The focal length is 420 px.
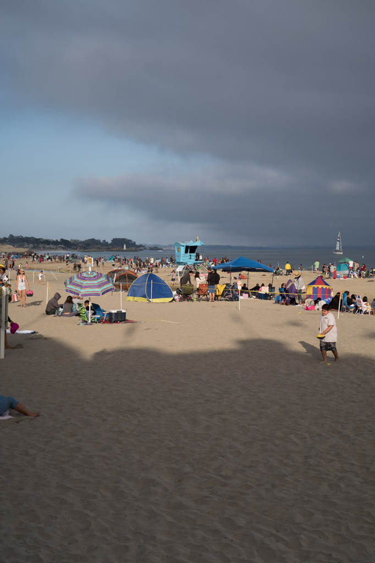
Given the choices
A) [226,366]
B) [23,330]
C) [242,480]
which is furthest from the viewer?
[23,330]

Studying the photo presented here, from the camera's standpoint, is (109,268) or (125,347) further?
(109,268)

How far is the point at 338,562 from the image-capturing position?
3494 millimetres

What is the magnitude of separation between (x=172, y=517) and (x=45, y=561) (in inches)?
47.4

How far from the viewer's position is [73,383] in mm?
8344

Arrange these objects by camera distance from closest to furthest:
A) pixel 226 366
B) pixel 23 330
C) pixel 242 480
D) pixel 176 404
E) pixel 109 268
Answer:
pixel 242 480, pixel 176 404, pixel 226 366, pixel 23 330, pixel 109 268

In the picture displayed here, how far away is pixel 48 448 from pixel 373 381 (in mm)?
6370

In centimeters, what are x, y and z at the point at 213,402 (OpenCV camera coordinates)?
(45, 211, 734)

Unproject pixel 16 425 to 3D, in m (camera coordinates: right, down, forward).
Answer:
(-2.53, 2.13, 6.23)

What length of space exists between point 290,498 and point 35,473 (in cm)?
286

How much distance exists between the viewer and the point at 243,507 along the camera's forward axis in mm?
4273

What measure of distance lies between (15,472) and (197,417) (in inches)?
112

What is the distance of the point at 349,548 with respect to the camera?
3.68 m

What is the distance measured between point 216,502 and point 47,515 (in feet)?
5.51

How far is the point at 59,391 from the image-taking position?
25.7 feet

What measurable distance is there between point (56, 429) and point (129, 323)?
9484mm

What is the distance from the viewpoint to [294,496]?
450 centimetres

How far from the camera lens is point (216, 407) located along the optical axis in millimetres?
7137

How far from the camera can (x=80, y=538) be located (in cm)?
373

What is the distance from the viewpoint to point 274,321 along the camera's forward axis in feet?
54.0

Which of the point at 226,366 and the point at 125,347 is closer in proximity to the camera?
the point at 226,366

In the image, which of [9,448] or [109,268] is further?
[109,268]

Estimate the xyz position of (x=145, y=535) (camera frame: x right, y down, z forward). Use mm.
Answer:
(-379, 2293, 3797)
